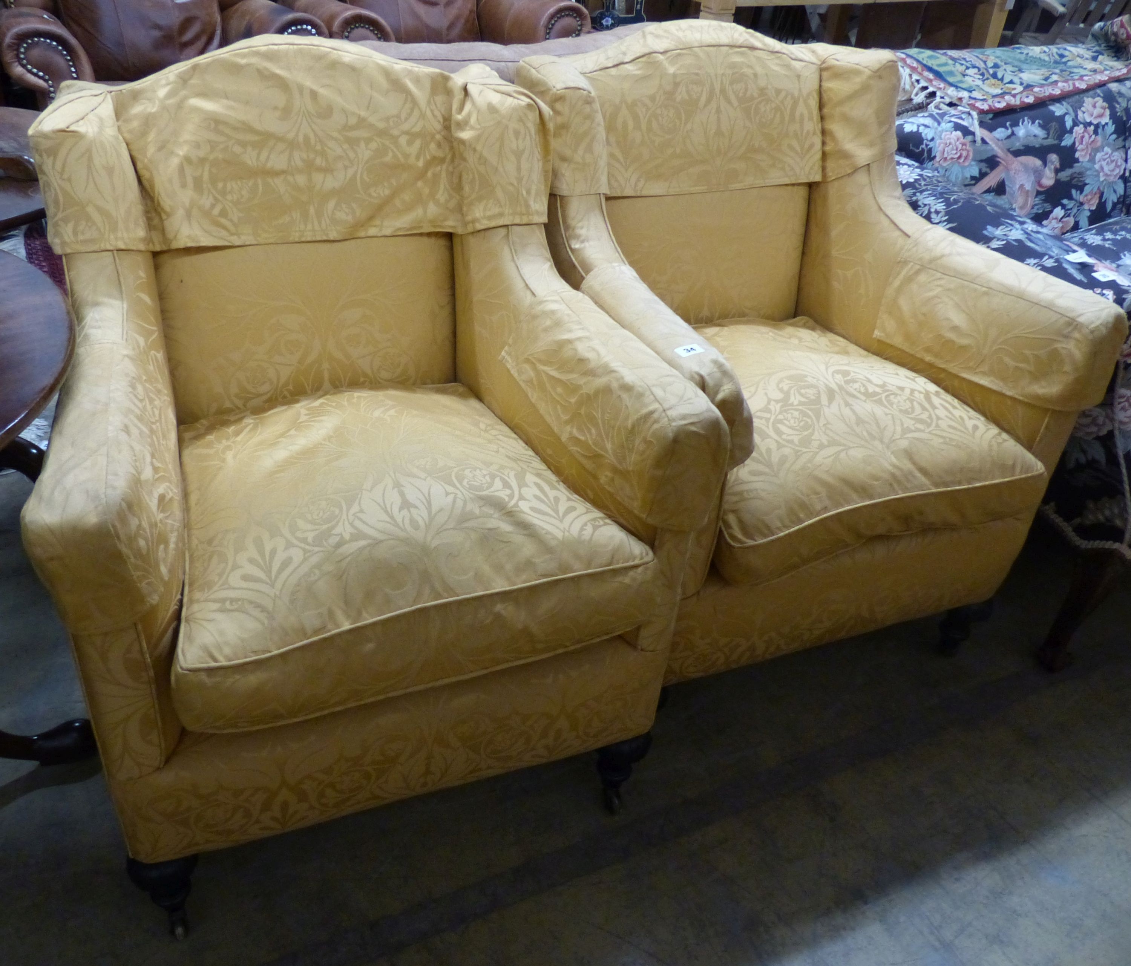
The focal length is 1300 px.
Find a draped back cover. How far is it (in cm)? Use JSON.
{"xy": [288, 153], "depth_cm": 173.3}
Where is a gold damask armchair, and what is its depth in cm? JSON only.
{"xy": [342, 450], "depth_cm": 163.8}
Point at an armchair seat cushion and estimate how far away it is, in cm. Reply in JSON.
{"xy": [382, 558], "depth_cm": 147.9}
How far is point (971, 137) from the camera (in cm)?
233.9
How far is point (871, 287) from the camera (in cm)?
208.9
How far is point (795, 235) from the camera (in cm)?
216.6
